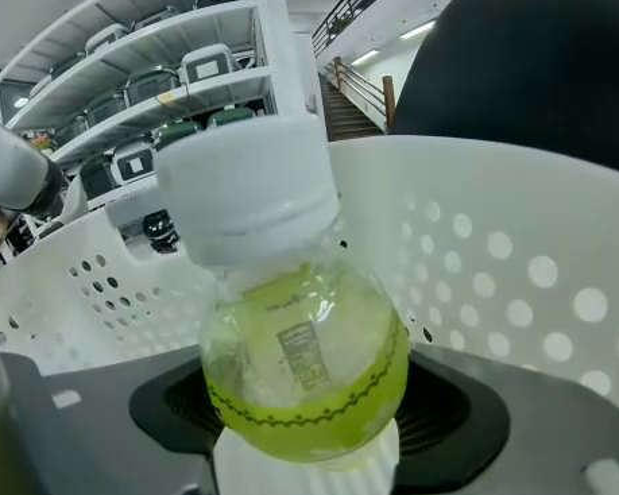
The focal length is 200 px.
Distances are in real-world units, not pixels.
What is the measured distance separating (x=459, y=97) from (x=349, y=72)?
235.61 inches

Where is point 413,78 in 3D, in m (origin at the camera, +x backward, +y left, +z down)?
(-0.133, -0.089, -0.144)

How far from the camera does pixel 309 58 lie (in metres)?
2.591

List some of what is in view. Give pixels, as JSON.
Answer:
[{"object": "bottle", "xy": [304, 355]}]

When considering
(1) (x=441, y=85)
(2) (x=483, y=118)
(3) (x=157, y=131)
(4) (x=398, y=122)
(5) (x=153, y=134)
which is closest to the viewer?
(2) (x=483, y=118)

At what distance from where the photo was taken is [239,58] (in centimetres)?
134.8

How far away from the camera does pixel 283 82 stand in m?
1.190

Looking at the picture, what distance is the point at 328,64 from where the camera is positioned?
4.430 m

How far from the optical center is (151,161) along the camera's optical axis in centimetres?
100.6

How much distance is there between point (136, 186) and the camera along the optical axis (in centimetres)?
96.4

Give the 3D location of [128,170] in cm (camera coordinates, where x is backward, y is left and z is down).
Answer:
(-96.0, 110.6, -46.3)

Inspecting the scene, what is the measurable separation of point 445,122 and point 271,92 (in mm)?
1582

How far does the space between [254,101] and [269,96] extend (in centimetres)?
21.5

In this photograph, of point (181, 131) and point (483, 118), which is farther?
point (181, 131)

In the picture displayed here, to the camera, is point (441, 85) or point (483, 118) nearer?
point (483, 118)

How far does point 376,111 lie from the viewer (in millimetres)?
3803

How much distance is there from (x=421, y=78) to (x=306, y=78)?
3706mm

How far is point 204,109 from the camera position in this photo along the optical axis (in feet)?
4.037
